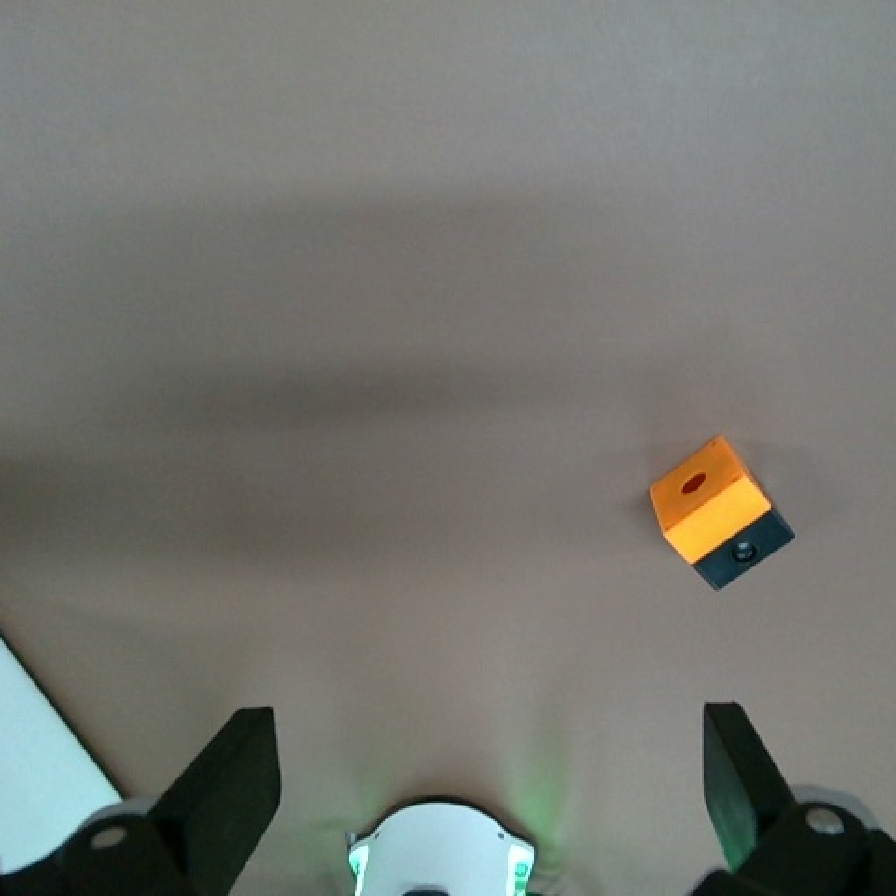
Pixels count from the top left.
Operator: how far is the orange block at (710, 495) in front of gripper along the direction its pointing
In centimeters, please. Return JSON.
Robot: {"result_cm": 34.3}
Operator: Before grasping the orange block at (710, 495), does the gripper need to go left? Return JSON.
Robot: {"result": false}
